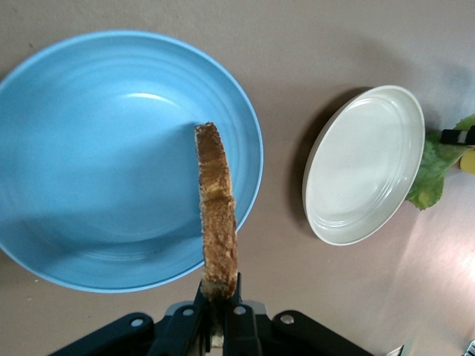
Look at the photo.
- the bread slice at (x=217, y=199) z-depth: 5.4in
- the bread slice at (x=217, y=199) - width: 0.6in
